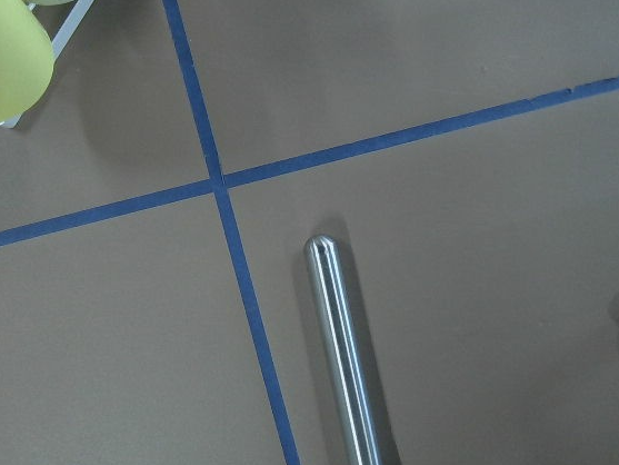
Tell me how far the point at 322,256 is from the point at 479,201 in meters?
0.122

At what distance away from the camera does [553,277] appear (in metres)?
0.379

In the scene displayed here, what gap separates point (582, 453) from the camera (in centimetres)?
38.7

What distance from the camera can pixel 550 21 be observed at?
0.370m

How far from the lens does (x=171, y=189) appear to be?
14.35 inches

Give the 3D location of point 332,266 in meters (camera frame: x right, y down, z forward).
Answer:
(0.016, 0.023, 0.355)

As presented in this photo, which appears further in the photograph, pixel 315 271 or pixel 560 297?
pixel 560 297

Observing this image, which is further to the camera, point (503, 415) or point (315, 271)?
point (503, 415)

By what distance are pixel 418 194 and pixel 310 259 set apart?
9.2 cm

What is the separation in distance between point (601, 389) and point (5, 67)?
0.439 meters

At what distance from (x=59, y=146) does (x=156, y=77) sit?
0.082 m

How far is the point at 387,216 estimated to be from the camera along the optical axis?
37.2 centimetres

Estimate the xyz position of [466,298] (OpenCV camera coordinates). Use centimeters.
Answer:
(11.5, 4.8, 37.8)

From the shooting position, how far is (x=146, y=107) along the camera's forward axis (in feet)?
1.183

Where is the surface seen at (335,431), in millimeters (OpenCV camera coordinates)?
(19, 145, 378)

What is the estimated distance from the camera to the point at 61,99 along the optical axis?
358 mm

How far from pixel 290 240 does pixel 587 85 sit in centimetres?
24.4

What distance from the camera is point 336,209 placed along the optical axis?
0.370m

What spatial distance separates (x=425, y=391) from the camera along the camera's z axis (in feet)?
1.246

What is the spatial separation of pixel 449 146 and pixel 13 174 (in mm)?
306
